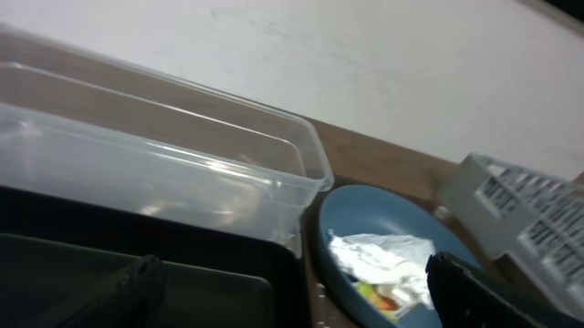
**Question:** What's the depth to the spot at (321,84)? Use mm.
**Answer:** 590 mm

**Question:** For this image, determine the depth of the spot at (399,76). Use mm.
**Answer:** 600 mm

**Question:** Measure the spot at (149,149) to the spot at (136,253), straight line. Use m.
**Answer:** 0.094 m

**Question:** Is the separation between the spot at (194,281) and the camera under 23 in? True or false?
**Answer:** true

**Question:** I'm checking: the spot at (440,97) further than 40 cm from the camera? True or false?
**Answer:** true

